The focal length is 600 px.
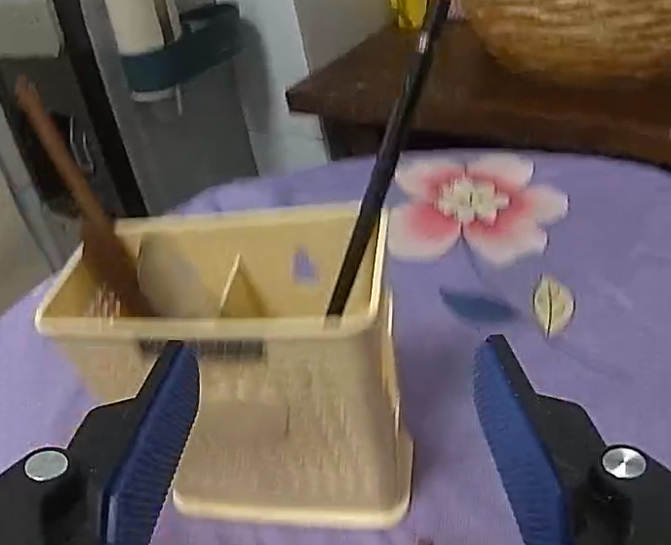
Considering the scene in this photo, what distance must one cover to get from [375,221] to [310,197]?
12.22 inches

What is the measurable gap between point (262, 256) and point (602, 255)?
27.5 cm

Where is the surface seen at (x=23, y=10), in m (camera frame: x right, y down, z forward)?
(-0.432, -0.347, 0.684)

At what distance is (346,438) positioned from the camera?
24.6 centimetres

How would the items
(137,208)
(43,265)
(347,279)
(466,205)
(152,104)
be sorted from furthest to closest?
(43,265)
(137,208)
(152,104)
(466,205)
(347,279)

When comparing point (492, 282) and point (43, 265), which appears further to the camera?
point (43, 265)

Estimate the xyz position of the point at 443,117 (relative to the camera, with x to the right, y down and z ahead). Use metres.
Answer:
(0.130, -0.185, 0.696)

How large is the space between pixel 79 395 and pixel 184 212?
228 mm

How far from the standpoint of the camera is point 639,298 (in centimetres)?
37.6

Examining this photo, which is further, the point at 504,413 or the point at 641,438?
the point at 641,438

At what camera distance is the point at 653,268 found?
39.3 cm

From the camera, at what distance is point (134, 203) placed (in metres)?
0.870

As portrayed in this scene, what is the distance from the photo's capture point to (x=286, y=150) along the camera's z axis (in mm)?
1005

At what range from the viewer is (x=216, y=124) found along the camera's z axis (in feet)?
3.159

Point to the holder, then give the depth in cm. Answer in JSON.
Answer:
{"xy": [301, 415], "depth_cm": 23.8}

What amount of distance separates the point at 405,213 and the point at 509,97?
0.880ft

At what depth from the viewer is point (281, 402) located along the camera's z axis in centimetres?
23.3

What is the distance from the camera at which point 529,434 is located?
0.093m
